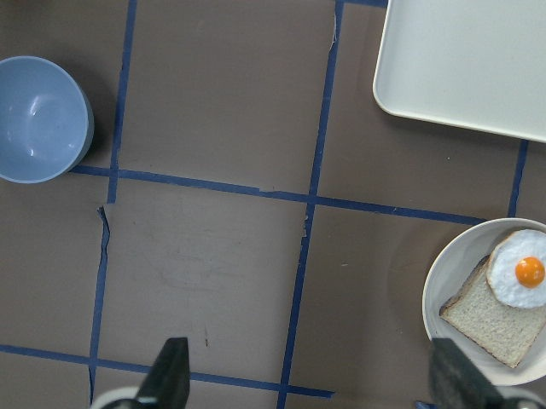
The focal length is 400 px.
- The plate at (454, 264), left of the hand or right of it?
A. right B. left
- A
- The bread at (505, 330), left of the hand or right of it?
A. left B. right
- B
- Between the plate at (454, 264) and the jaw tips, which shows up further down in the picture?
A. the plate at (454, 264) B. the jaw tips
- B
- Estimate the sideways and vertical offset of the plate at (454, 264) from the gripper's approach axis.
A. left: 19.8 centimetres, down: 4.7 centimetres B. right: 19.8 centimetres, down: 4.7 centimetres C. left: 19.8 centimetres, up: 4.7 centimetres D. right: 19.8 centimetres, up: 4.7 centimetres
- B
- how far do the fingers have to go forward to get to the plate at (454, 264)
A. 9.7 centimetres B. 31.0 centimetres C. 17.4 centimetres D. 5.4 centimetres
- B
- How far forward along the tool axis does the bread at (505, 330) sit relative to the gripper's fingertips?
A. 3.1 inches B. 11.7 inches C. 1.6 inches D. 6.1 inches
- B
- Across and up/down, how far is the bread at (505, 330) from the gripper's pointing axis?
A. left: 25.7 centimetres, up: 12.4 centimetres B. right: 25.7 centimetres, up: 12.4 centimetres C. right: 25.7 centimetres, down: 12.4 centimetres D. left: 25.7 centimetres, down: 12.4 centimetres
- C
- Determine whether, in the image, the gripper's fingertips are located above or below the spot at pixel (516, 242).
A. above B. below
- B
